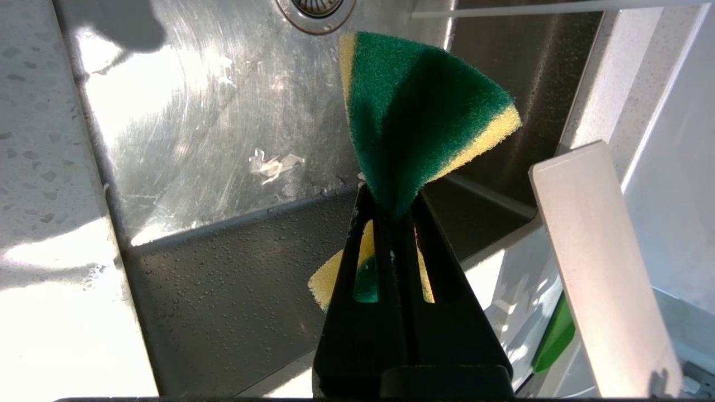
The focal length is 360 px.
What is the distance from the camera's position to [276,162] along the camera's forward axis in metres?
0.435

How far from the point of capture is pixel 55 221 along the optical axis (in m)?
0.131

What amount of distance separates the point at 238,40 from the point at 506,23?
34.0 centimetres

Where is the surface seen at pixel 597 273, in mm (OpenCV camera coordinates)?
(286, 80, 437)

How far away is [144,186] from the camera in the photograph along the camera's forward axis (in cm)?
34.9

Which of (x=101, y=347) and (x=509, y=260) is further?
(x=509, y=260)

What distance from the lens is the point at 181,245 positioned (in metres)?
0.383

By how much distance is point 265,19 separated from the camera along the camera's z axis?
367mm

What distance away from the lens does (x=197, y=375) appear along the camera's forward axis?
0.268 m

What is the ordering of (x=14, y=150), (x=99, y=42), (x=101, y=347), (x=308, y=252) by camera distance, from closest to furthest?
(x=14, y=150) → (x=101, y=347) → (x=99, y=42) → (x=308, y=252)

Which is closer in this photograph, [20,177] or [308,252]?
[20,177]

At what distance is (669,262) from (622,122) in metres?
0.235

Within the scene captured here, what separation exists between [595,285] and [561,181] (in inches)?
5.17

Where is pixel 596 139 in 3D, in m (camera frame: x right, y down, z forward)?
(0.334, -0.096, 0.513)

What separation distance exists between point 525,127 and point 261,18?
0.360 m

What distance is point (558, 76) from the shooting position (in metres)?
0.453

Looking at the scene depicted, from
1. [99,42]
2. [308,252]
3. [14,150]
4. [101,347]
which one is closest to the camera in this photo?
[14,150]

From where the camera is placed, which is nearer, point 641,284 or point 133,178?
point 133,178

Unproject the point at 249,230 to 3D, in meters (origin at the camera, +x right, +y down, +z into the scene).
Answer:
(-0.127, 0.026, 0.421)

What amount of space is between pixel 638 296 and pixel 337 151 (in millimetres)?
452

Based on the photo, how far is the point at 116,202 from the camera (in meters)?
0.338

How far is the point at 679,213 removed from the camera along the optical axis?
552 millimetres

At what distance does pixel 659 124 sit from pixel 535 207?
0.233 metres
